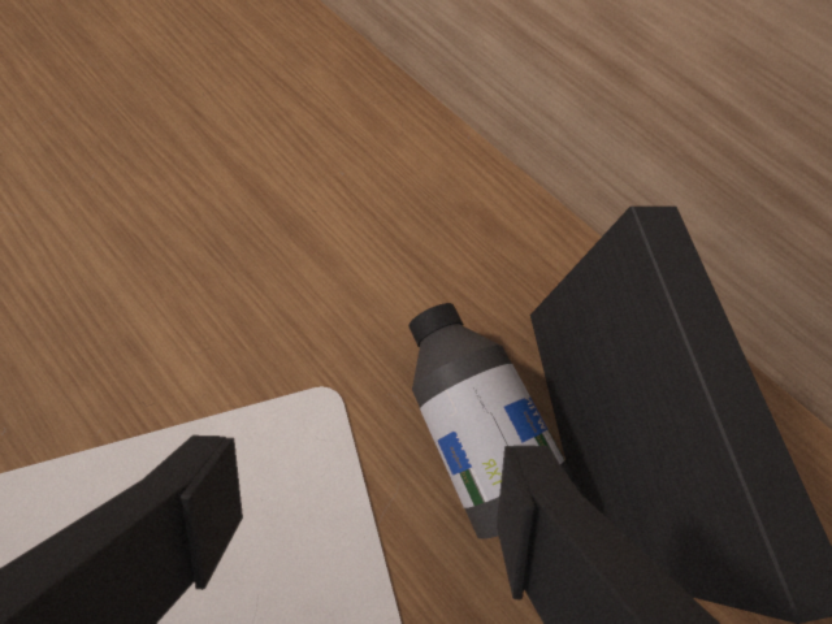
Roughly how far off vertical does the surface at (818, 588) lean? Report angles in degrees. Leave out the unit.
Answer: 90
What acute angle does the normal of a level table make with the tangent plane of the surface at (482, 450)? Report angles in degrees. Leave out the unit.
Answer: 58
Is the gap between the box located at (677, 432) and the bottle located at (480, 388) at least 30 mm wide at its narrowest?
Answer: no
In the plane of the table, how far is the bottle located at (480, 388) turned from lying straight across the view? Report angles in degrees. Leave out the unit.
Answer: 66
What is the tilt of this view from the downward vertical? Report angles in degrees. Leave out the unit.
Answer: 26
